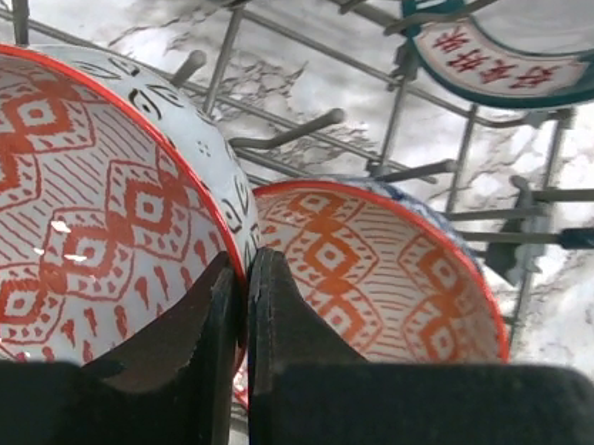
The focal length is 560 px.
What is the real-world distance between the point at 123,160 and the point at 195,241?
0.111 ft

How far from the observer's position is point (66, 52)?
0.424 ft

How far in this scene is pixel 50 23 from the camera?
0.24m

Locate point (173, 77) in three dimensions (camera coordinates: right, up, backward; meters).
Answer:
(-0.056, 0.065, -0.247)

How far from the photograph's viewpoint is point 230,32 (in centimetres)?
27.2

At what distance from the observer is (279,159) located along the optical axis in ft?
0.94

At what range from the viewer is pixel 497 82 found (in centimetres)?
21.0

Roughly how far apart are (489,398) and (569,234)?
208 millimetres

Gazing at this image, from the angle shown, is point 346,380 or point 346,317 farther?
point 346,317

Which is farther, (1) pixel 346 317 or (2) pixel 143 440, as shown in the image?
(1) pixel 346 317

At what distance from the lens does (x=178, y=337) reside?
8.8 centimetres

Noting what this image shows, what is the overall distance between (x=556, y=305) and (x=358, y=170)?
0.559 feet

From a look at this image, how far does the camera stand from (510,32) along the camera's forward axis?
22.5cm

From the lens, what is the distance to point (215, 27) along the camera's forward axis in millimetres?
269

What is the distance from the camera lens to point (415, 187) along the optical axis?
0.32 metres

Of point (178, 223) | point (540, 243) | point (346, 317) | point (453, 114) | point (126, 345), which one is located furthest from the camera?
point (453, 114)

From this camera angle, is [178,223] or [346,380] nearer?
[346,380]

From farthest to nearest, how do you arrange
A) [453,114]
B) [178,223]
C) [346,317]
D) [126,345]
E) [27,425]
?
[453,114]
[346,317]
[178,223]
[126,345]
[27,425]

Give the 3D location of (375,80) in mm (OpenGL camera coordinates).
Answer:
(43, 78, -307)

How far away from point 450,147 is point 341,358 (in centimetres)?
27.3

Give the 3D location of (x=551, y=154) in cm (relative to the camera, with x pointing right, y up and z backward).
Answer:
(11.6, 3.1, -25.7)

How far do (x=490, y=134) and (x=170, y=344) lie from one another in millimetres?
303

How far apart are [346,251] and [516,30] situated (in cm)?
11.5
